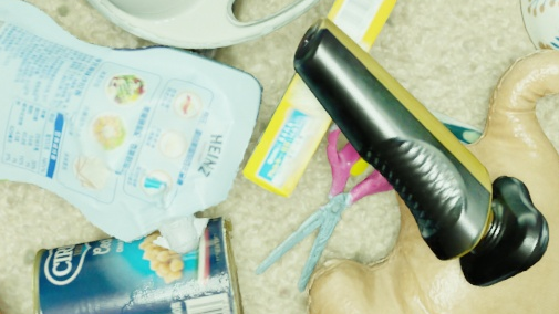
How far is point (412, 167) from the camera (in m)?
0.500
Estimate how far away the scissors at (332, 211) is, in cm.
61.1
